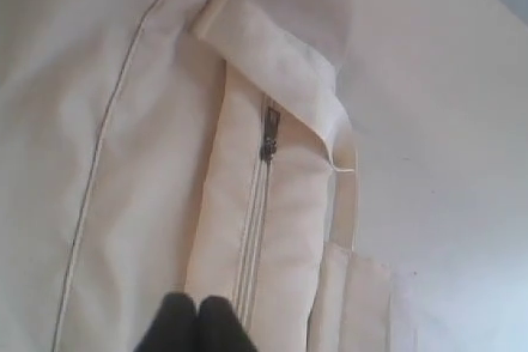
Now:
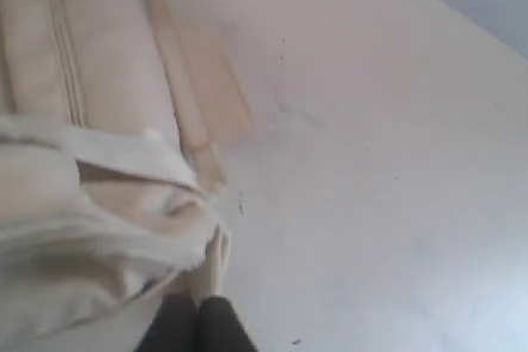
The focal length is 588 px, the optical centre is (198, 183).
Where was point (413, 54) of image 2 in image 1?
[466, 58]
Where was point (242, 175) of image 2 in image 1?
hidden
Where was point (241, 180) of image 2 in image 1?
hidden
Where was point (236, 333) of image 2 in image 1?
on the gripper
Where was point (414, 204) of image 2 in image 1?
[446, 216]
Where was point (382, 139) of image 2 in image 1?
[422, 146]
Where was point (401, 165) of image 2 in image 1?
[438, 176]
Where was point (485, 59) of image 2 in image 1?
out of view
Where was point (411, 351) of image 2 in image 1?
out of view
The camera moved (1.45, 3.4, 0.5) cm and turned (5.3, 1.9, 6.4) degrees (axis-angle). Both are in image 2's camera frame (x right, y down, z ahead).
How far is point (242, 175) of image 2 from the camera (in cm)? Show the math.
Same point in image 1: hidden, so can't triangulate
Depth ≈ 45.0 cm
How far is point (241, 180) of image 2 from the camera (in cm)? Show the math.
Same point in image 1: hidden, so can't triangulate
Depth ≈ 44.8 cm
